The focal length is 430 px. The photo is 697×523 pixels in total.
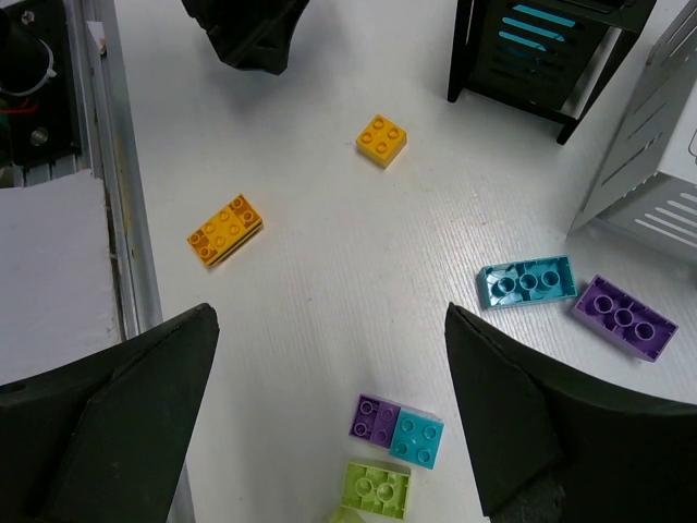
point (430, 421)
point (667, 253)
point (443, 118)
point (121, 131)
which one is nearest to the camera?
point (430, 421)

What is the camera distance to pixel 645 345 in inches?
12.01

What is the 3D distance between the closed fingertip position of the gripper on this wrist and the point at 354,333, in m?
0.207

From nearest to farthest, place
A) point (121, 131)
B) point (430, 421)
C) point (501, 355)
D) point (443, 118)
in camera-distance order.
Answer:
1. point (501, 355)
2. point (430, 421)
3. point (443, 118)
4. point (121, 131)

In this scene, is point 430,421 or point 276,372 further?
point 276,372

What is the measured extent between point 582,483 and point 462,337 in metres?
0.065

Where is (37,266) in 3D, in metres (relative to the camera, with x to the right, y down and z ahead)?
(-0.300, -0.001, 0.406)

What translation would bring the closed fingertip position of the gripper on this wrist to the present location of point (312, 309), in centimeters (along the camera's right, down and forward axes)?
(-2.5, 1.9, 21.2)

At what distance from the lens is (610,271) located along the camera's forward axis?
0.332 metres

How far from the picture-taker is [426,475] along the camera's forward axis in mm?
322

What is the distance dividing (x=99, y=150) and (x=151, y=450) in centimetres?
42.9

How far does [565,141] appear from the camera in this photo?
35.2 cm

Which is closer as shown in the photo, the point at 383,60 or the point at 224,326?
the point at 224,326

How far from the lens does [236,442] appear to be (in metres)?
0.349

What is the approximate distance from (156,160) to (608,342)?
0.429 meters

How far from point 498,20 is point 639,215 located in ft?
0.530

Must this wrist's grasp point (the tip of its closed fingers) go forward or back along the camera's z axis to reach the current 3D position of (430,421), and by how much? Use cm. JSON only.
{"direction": "forward", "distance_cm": 14.6}

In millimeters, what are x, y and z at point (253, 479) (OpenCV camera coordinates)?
(-77, 170, 341)

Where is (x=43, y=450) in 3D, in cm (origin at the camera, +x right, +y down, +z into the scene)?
(-4.8, 2.8, 6.5)

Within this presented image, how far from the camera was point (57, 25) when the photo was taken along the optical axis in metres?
0.459

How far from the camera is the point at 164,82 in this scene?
43.3 cm

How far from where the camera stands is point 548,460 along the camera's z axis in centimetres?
7.5

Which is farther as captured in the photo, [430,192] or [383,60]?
[383,60]

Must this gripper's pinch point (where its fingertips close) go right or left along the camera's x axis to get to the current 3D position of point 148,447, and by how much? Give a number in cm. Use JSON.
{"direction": "left", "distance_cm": 4.1}

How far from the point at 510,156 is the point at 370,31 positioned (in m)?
0.183

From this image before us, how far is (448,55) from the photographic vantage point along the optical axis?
0.391 meters

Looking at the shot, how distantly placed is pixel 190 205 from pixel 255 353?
0.503ft
